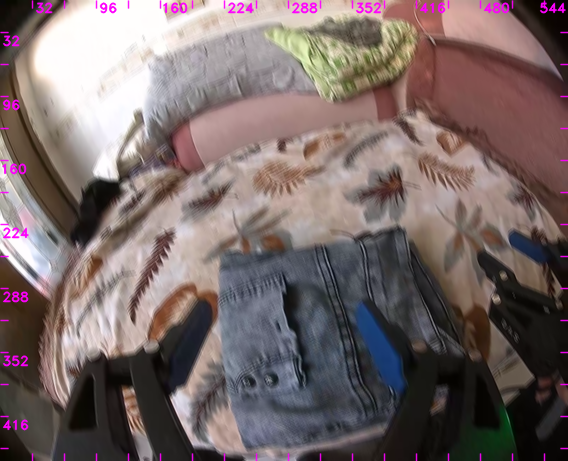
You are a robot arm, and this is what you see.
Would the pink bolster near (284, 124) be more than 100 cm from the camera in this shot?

no

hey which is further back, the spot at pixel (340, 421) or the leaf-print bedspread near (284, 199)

the leaf-print bedspread near (284, 199)

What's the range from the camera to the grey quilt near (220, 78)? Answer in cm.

49.8 cm

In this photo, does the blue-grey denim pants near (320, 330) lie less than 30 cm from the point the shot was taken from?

yes

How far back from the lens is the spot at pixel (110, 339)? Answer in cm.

27.2 cm

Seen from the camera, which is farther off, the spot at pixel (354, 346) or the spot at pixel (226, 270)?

the spot at pixel (226, 270)

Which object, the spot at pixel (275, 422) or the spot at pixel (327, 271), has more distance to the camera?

the spot at pixel (327, 271)

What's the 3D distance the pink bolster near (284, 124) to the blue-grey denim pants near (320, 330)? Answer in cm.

63.1 cm

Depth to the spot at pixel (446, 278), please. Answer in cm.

22.2 cm

